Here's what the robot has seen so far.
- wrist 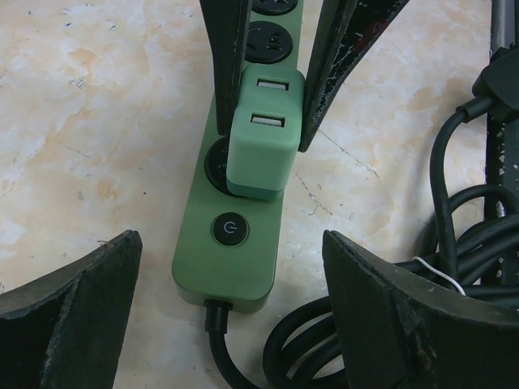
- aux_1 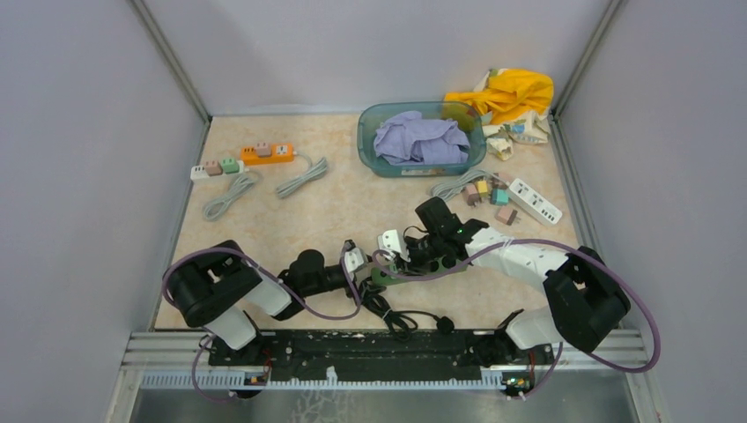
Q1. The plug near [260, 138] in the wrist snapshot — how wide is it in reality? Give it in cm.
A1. ~2.5 centimetres.

